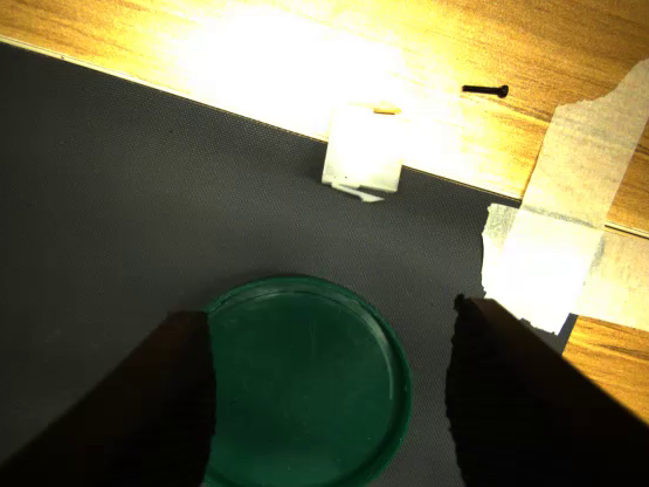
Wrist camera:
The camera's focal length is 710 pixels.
Check whether the tiny whitish plastic terminal at (361, 150) lies at a greater depth than the spot at pixel (532, 372). True or false? Answer: true
Report the depth value at the spot at pixel (254, 362). Answer: approx. 22.3 cm
Let me know the depth of the spot at pixel (520, 233). Answer: approx. 22.7 cm
how far away is the spot at pixel (301, 57) from the camera in this shot Answer: approx. 21.7 cm
